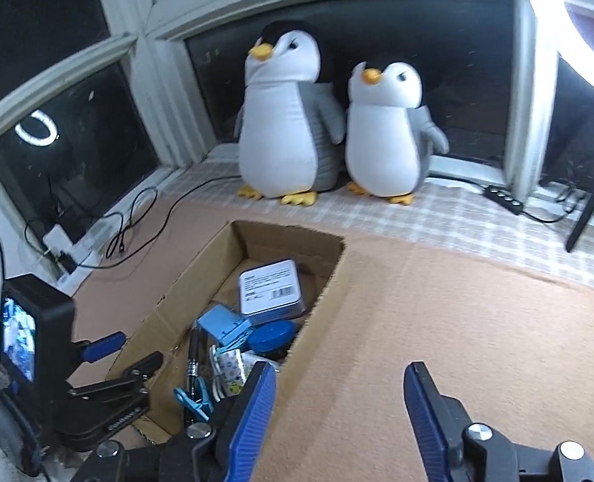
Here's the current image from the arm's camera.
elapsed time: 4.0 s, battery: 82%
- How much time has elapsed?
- 4.0 seconds
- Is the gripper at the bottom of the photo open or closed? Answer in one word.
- Open
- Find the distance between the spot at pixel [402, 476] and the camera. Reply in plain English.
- The camera is separated from the spot at pixel [402, 476] by 20 cm.
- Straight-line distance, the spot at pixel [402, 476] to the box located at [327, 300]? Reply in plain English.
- The straight-line distance between the spot at pixel [402, 476] and the box located at [327, 300] is 17 cm.
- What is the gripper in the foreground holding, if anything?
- The gripper in the foreground isn't holding anything.
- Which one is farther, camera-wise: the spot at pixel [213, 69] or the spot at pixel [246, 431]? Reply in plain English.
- Of the two, the spot at pixel [213, 69] and the spot at pixel [246, 431], the farther is the spot at pixel [213, 69].
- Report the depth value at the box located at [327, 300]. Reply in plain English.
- In camera coordinates, the box located at [327, 300] has a depth of 29 cm.
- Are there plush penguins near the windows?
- Yes, two plush penguins are sitting by the windows.
